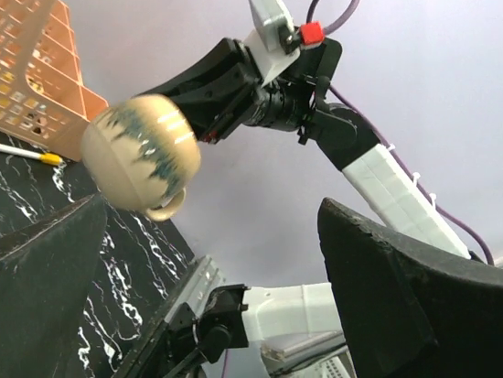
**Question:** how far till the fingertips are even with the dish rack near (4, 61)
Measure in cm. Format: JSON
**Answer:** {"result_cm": 29.0}

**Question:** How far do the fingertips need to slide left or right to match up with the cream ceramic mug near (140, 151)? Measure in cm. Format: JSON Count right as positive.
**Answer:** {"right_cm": -5.8}

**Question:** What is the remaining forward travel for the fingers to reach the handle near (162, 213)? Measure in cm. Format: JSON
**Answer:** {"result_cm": 10.2}

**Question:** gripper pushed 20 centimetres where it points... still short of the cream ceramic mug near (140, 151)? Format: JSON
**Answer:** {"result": false}

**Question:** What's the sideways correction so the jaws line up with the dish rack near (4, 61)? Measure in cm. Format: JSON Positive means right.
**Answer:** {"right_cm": -25.8}

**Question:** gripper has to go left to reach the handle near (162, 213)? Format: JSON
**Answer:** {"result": true}

